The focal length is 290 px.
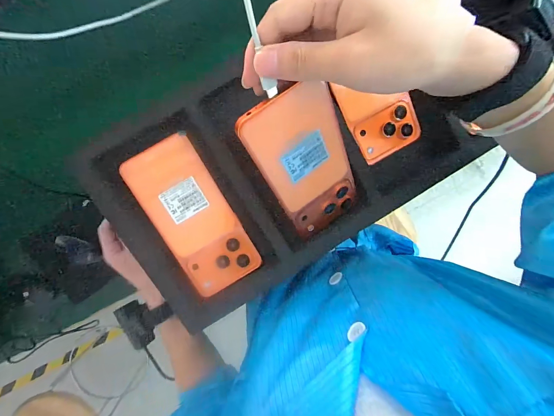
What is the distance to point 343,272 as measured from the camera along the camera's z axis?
1.210 feet

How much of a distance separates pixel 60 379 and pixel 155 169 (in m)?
1.563

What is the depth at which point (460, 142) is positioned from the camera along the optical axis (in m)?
0.320

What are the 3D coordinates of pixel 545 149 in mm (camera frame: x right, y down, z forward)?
(235, -51, 251)

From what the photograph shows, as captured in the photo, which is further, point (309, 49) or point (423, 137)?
point (423, 137)

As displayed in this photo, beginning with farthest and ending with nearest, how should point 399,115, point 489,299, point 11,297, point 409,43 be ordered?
point 11,297 > point 399,115 > point 489,299 > point 409,43

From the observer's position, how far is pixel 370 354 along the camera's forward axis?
0.239 meters

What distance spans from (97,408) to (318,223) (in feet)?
5.326

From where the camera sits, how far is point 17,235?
65.3 cm

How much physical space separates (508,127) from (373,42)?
13.4 cm

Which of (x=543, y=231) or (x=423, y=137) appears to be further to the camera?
(x=423, y=137)

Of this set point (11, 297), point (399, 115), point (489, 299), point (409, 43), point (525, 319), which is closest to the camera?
point (409, 43)

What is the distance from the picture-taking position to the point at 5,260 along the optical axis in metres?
0.638

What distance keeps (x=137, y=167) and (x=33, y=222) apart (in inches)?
22.87

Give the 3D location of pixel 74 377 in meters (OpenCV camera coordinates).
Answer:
(-0.935, 0.782, 1.317)

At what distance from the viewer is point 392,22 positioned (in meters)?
0.151

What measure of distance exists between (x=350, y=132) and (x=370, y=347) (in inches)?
8.19

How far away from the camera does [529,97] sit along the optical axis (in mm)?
196

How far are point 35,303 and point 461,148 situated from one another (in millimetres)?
909

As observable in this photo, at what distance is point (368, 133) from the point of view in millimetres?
310

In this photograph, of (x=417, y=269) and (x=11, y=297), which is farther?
(x=11, y=297)

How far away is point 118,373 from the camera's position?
1368mm

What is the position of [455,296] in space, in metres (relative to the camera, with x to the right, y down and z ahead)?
(0.180, 0.088, 0.288)
